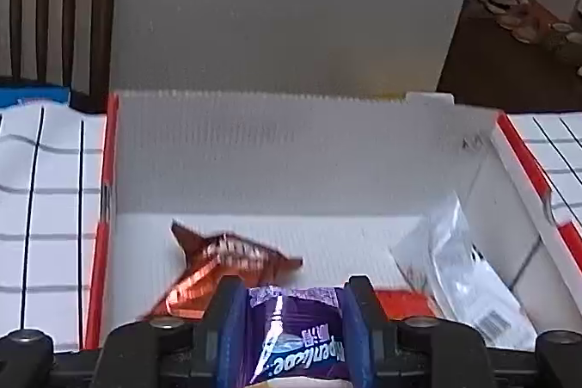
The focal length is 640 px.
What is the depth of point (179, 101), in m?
0.397
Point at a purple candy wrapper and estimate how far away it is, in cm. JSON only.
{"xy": [292, 327], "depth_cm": 13.2}
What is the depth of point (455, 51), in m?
2.386
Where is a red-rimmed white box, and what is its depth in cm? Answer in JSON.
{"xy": [321, 180], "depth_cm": 45.4}
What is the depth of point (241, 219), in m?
0.460
